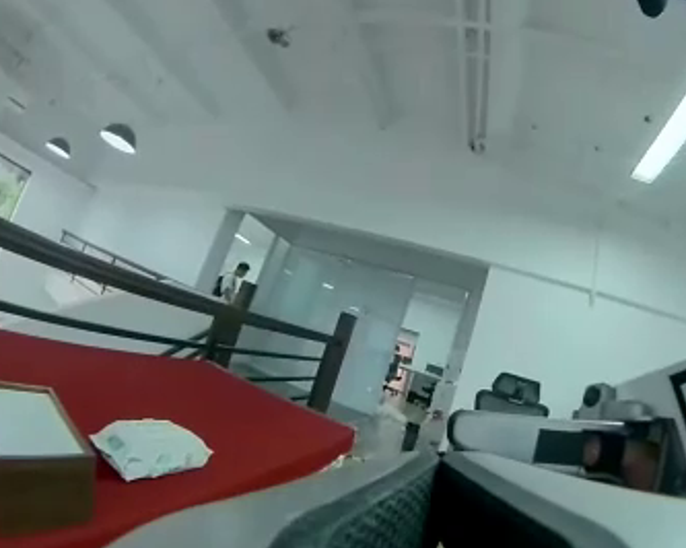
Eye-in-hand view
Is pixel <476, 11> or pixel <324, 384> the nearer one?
Pixel <476, 11>
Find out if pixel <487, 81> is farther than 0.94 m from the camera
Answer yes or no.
Yes
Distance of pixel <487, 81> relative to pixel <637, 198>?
2.07 m
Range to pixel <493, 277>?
2.79 m
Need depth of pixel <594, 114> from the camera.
2.01 m
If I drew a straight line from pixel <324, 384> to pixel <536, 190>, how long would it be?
3.02 m
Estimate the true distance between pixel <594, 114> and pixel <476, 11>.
1.39 m
